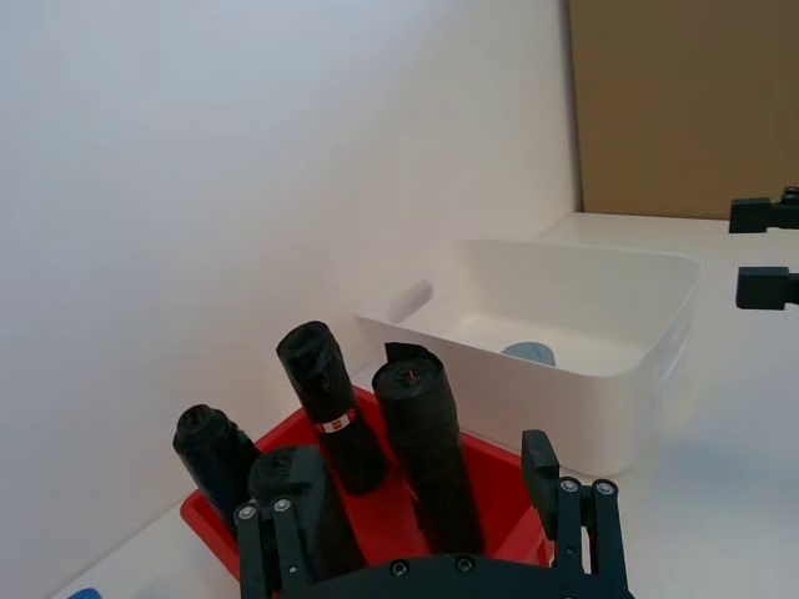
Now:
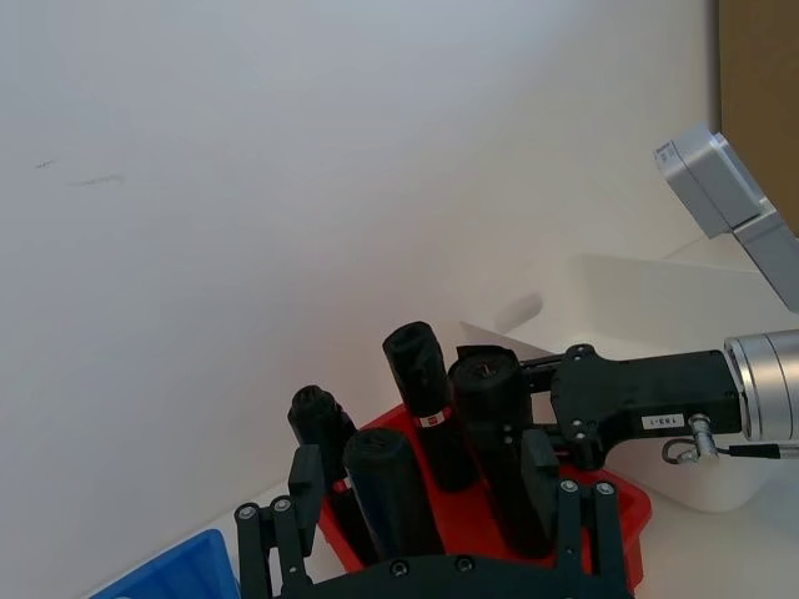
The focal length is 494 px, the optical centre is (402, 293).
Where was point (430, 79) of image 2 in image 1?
[302, 58]
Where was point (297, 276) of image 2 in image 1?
[168, 281]
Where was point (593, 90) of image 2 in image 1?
[465, 75]
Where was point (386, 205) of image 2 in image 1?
[264, 196]
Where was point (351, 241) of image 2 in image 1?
[228, 237]
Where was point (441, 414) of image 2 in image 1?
[345, 417]
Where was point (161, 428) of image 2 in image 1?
[4, 480]
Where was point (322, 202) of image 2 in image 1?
[191, 196]
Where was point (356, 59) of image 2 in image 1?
[218, 33]
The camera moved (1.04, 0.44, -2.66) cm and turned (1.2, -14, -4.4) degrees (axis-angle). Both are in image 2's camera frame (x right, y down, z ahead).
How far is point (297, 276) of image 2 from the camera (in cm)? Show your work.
Match in image 1: (168, 281)
Lens distortion: small
Corrected for the turn = (168, 281) rotated by (-1.2, 14, 4.4) degrees = (304, 280)
Parallax in x = 304 - 297 = 7 px, too small to triangulate
Depth by eye ~ 50.9 cm
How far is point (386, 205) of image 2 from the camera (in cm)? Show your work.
Match in image 1: (264, 196)
Lens distortion: small
Corrected for the turn = (264, 196) rotated by (-1.2, 14, 4.4) degrees = (395, 205)
Parallax in x = 395 - 386 = 9 px, too small to triangulate
Depth by eye ~ 54.2 cm
